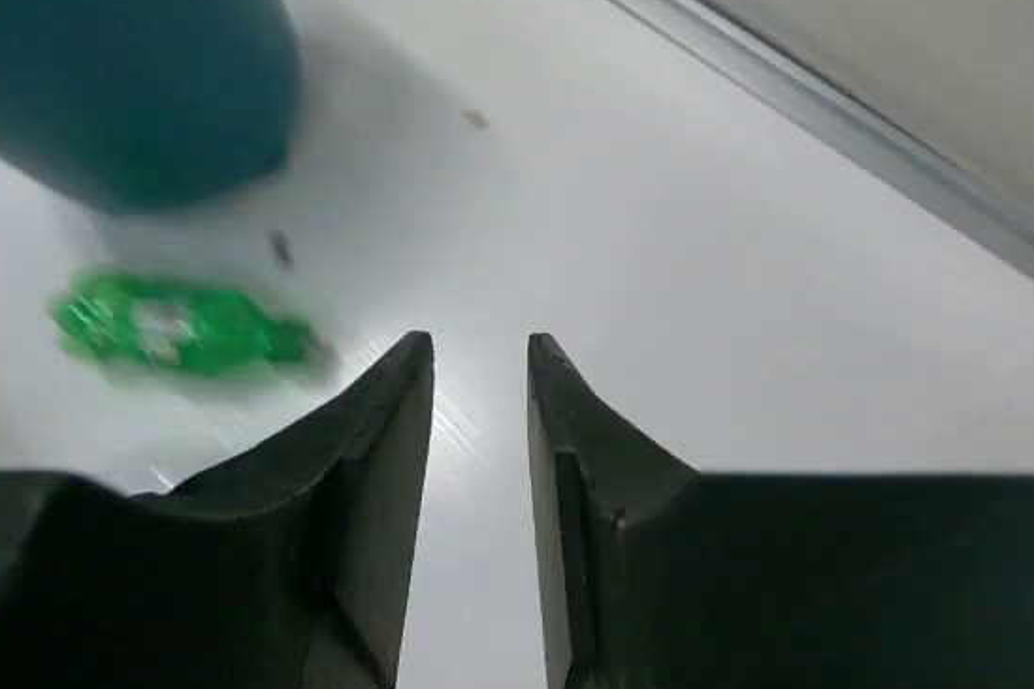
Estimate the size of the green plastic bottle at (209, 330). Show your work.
Real span ≈ 16.9 cm
Edge pixels: (51, 309), (312, 344)
Apparent span = sqrt((312 - 51)^2 + (344 - 309)^2) = 263 px
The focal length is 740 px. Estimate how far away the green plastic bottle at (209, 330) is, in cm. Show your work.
Distance from the camera = focal length * real span / apparent span = 740 * 16.9 / 263 = 47.6 cm
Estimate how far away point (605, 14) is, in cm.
56.7
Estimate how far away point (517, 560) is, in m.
0.42
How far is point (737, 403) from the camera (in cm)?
44.7
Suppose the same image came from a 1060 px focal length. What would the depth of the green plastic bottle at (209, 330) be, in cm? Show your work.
Distance from the camera = focal length * real span / apparent span = 1060 * 16.9 / 263 = 68.1 cm
